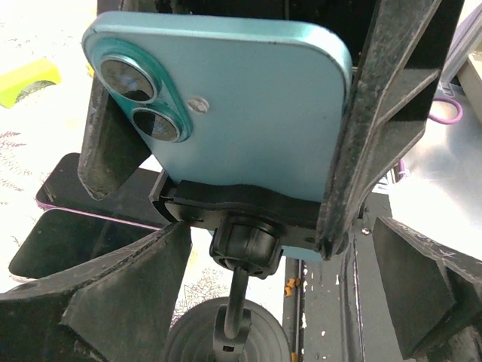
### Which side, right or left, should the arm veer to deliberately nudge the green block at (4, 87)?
Left

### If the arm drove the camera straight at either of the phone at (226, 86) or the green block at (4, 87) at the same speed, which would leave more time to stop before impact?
The green block

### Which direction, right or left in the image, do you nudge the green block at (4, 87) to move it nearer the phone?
Right

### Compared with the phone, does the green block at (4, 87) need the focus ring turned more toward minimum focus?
No

